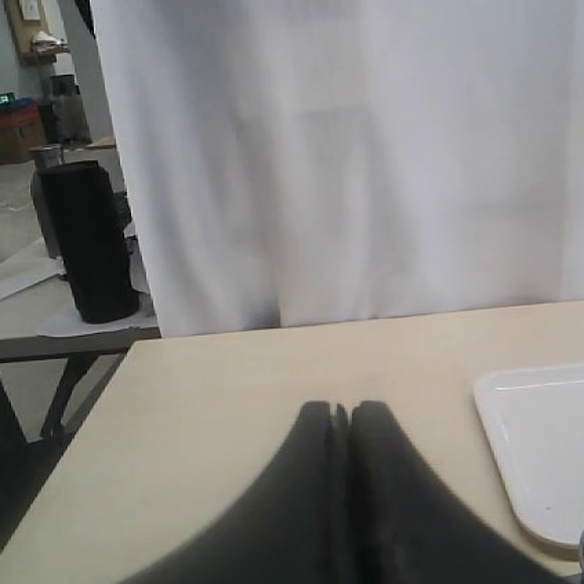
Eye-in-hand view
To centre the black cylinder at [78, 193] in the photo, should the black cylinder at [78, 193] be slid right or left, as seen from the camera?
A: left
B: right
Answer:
B: right
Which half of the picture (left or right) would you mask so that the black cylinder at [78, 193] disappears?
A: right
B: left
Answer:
B: left
